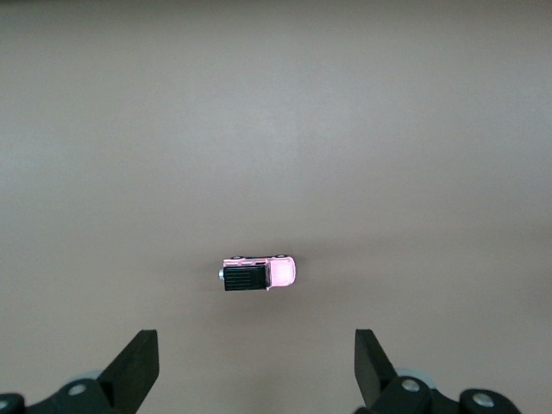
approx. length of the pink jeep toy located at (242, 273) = 12.9 centimetres
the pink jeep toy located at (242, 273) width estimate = 5.5 centimetres
